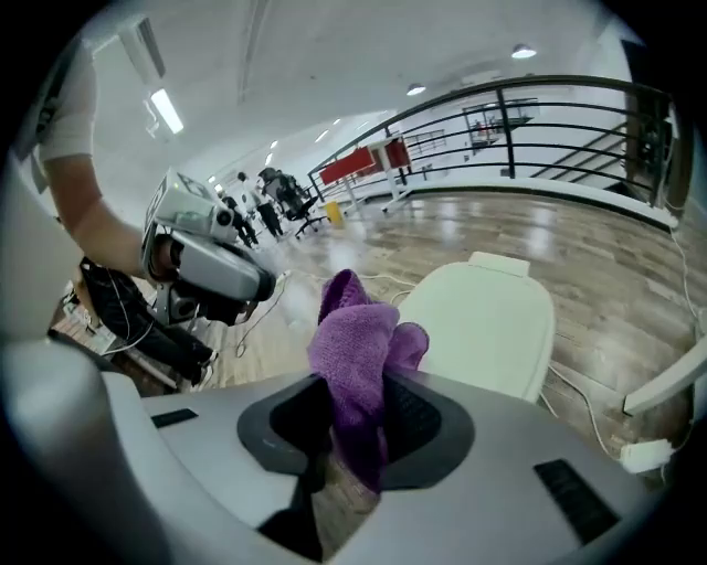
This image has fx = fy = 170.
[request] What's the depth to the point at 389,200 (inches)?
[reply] Its depth is about 85.6 in.
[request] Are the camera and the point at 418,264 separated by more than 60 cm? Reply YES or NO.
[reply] YES
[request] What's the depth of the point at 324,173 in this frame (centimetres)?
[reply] The depth is 209.3 cm.
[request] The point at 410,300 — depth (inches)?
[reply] Somewhere near 10.1 in.
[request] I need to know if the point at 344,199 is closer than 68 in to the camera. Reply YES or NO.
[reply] NO
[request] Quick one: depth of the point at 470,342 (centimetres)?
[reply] I'd estimate 16.6 cm.
